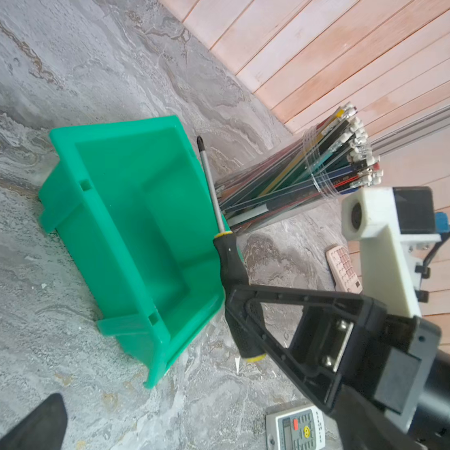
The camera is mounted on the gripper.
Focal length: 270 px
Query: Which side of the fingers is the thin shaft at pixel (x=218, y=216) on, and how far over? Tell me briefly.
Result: Just about 1.2 centimetres right.
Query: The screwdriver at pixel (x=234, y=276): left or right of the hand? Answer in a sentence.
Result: Pretty sure it's right.
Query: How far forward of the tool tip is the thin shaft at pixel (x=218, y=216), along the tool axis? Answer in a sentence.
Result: It's 15.5 centimetres.
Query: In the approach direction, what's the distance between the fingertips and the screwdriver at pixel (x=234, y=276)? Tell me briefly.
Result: About 9.2 centimetres, forward only.
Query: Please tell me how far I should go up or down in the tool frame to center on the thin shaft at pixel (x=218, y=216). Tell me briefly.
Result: Should be 0.4 centimetres up.
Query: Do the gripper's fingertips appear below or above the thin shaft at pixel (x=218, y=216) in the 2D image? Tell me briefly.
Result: The gripper's fingertips appear below the thin shaft at pixel (x=218, y=216) in the 2D image.
